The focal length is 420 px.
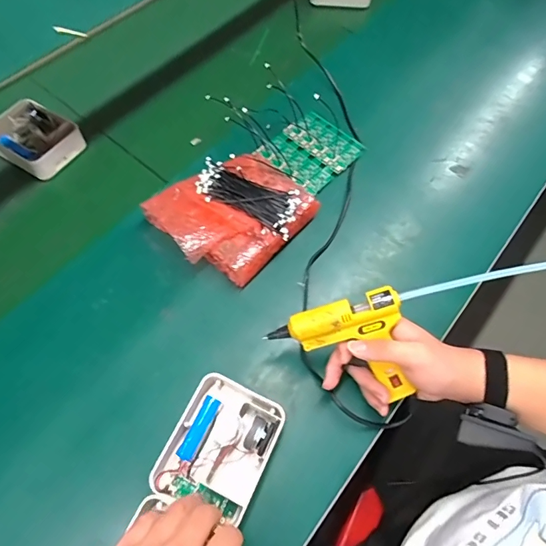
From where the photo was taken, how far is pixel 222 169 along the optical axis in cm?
58.6

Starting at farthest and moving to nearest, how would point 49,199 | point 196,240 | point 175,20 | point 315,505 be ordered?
1. point 175,20
2. point 49,199
3. point 196,240
4. point 315,505

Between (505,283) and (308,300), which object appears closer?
(308,300)

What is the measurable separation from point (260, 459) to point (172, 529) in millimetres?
123

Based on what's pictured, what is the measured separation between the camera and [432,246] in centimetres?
65.4

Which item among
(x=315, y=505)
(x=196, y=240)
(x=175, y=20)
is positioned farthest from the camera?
(x=175, y=20)

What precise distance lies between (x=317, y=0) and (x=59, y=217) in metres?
0.677

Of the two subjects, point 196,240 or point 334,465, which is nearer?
point 334,465

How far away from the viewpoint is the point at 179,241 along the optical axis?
53.2cm

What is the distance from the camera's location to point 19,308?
0.582 m

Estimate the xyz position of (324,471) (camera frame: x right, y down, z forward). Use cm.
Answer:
(5.6, 21.2, 45.2)

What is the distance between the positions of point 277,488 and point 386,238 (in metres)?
0.354

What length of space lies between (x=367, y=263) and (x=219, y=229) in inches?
8.15

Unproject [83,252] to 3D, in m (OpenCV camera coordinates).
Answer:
(-0.280, -0.031, 0.610)

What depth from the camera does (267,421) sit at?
459 mm

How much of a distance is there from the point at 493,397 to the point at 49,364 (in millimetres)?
541

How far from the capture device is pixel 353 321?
438 mm

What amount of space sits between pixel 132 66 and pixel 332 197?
2.121 feet

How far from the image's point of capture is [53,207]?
0.619 m

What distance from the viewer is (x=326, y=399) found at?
482mm

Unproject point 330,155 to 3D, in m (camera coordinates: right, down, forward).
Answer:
(0.090, -0.184, 0.646)

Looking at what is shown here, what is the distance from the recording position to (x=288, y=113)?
0.654 meters
